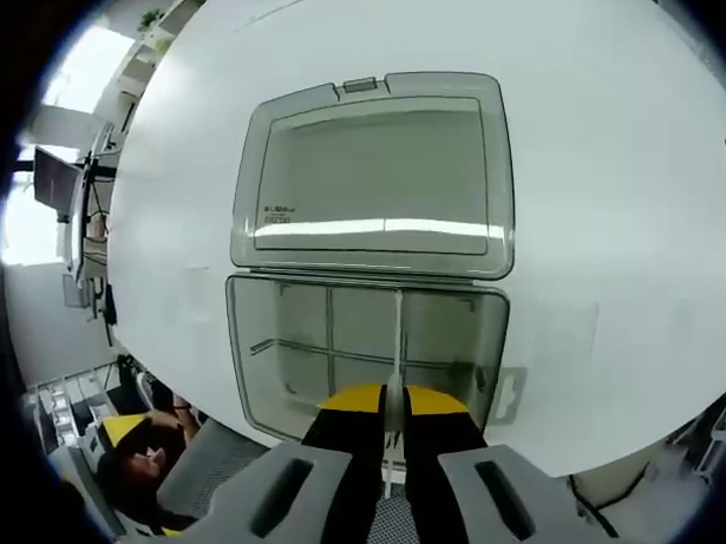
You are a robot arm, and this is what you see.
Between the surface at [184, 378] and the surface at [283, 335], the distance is 8 inches.
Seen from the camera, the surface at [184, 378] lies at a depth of 10 inches.
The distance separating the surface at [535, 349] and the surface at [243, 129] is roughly 12 inches.
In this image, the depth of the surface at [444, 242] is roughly 5 inches.
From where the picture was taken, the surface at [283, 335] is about 7 inches away.
